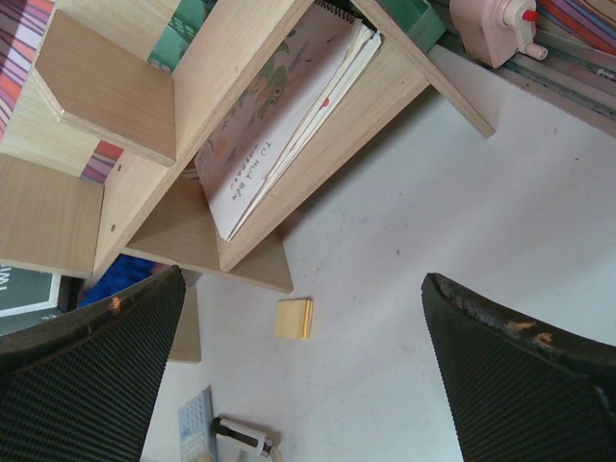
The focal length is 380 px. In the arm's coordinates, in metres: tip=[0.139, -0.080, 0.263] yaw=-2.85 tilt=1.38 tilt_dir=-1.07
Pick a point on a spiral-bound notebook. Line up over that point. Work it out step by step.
Spiral-bound notebook: pixel (323, 55)
Where the gripper would land: (527, 346)
Error right in the image: about -0.088 m
Error up in the image: about 0.279 m
Image right, in the arm's axes = (cos(yaw), sin(yaw)) = (cos(-2.85), sin(-2.85)) = (-0.958, -0.287)
Image up, in the arm's axes = (-sin(yaw), cos(yaw)) = (0.287, -0.958)
Move = error right * image right + error up * image up = -0.088 * (-0.958, -0.287) + 0.279 * (0.287, -0.958) = (0.164, -0.242) m
New position = tip + move = (0.139, -0.080) + (0.164, -0.242) = (0.303, -0.322) m
Distance to move = sqrt(0.164^2 + (-0.242)^2) = 0.292 m
Already lined up (within 0.02 m)? 0.292 >= 0.02, so no
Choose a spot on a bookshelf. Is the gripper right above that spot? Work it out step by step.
Bookshelf: pixel (118, 221)
Where the gripper would land: (527, 346)
Error right in the image: about -0.297 m
Error up in the image: about 0.128 m
Image right, in the arm's axes = (cos(yaw), sin(yaw)) = (cos(-2.85), sin(-2.85)) = (-0.958, -0.287)
Image up, in the arm's axes = (-sin(yaw), cos(yaw)) = (0.287, -0.958)
Move = error right * image right + error up * image up = -0.297 * (-0.958, -0.287) + 0.128 * (0.287, -0.958) = (0.321, -0.037) m
New position = tip + move = (0.139, -0.080) + (0.321, -0.037) = (0.460, -0.117) m
Distance to move = sqrt(0.321^2 + (-0.037)^2) = 0.323 m
Lined up (within 0.02 m)? 0.323 >= 0.02, so no
